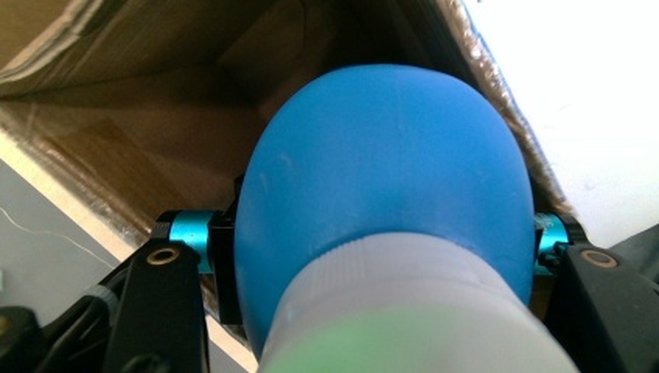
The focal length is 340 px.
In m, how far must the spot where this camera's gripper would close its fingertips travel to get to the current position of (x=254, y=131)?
0.118

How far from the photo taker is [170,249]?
82 millimetres

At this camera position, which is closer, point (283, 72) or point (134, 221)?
point (134, 221)

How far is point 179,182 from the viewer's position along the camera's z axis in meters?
0.118

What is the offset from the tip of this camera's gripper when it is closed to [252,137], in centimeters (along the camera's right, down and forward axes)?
(-5.6, -3.7, 8.8)

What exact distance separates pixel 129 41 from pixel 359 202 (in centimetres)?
8.6

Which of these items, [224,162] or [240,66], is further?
[240,66]

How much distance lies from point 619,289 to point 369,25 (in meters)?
0.185

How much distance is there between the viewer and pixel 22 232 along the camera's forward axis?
0.288 meters

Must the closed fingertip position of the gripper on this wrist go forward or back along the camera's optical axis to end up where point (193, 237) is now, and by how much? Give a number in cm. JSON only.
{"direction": "back", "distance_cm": 2.3}

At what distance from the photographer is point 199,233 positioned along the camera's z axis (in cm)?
9.1

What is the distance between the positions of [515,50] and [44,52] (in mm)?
241

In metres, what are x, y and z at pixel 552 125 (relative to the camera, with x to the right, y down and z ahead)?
(0.156, -0.043, 0.235)

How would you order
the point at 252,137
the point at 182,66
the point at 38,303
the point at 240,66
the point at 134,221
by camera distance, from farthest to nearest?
1. the point at 38,303
2. the point at 240,66
3. the point at 252,137
4. the point at 182,66
5. the point at 134,221

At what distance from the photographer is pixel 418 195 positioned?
0.076 m

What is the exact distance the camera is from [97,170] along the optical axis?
0.299 feet

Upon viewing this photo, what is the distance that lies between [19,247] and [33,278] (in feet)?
0.109

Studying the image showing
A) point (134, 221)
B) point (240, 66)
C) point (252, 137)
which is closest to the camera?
point (134, 221)

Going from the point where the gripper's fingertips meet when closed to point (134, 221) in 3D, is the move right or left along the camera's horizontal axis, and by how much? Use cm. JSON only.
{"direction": "left", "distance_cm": 6.3}

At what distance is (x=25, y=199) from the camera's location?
0.906 ft

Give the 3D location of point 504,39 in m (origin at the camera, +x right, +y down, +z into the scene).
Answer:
(0.113, -0.095, 0.216)

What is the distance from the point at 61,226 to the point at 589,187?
42.6 cm

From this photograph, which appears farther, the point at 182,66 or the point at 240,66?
the point at 240,66

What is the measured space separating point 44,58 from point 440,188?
0.093m

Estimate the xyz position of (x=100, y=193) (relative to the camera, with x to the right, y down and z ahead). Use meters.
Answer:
(-0.061, 0.002, 0.089)

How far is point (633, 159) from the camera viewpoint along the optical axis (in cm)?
24.2

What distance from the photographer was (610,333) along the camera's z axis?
60 millimetres
